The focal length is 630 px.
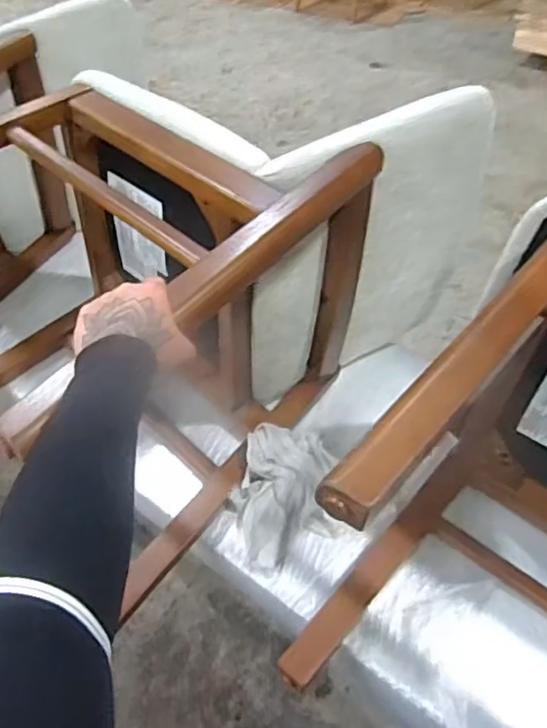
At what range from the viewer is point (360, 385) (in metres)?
1.09

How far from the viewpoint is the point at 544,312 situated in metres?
0.59

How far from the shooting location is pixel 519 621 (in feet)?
2.81

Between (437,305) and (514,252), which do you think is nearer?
(514,252)

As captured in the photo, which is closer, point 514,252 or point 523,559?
point 514,252

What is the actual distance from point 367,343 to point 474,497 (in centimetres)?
29.3

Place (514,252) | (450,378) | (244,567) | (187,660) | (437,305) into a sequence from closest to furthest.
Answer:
(450,378)
(514,252)
(244,567)
(437,305)
(187,660)

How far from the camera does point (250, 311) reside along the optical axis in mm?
870

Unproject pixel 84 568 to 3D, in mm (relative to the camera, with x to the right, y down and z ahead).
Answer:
(-109, 118, 354)

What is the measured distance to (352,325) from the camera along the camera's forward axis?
39.70 inches

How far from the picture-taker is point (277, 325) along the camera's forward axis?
0.89 meters

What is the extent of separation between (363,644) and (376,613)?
0.04 m

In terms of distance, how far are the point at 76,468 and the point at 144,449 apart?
0.61m

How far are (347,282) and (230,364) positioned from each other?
0.661ft

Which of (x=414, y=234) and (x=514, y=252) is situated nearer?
(x=514, y=252)

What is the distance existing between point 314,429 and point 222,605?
0.74 metres

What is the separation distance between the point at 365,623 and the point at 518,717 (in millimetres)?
184

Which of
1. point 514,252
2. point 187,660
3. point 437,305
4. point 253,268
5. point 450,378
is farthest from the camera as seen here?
point 187,660

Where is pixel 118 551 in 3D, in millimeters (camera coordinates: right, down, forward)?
(-94, 113, 372)

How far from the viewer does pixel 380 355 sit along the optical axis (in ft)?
3.81

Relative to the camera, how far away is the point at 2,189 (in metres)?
1.16

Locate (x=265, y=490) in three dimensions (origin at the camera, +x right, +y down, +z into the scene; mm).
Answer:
(-16, 180, 919)

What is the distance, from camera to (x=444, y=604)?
861 mm
